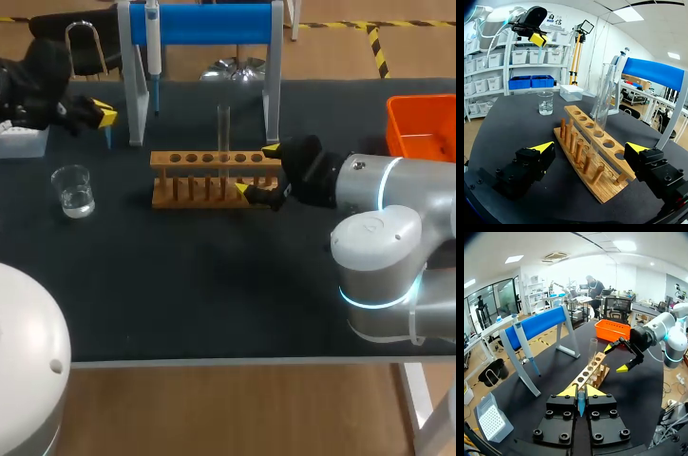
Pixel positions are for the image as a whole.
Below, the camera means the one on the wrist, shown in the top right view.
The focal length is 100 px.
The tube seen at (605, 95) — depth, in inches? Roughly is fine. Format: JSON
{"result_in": 6}
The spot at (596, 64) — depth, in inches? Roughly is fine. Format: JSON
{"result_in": 100}
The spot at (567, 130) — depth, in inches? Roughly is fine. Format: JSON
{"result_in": 9}
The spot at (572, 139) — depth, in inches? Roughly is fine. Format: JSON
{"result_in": 8}
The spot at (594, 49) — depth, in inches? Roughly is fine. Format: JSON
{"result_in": 90}
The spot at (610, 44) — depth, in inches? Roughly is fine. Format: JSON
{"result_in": 94}
